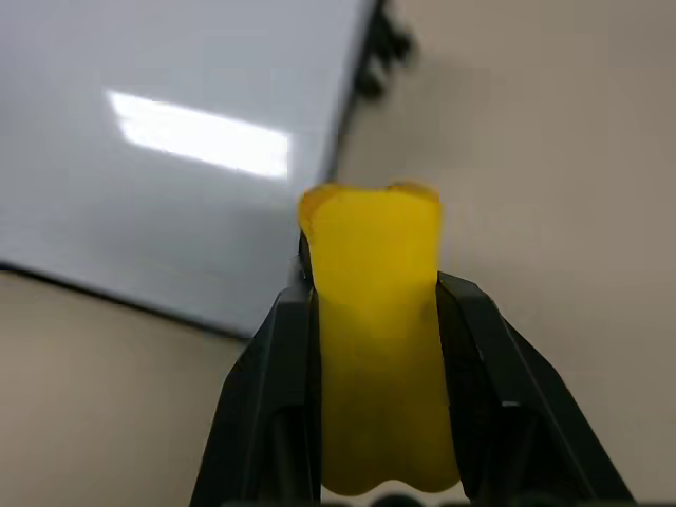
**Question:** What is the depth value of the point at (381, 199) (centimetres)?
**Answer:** 8.9 centimetres

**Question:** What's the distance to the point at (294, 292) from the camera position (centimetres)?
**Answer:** 8.4 centimetres

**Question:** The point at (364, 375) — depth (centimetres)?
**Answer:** 8.2 centimetres

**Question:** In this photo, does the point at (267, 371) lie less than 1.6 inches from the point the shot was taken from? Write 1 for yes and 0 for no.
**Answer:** 0

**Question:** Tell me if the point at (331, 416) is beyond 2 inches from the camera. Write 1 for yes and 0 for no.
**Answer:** 1

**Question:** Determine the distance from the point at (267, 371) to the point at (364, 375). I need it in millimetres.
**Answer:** 25 millimetres

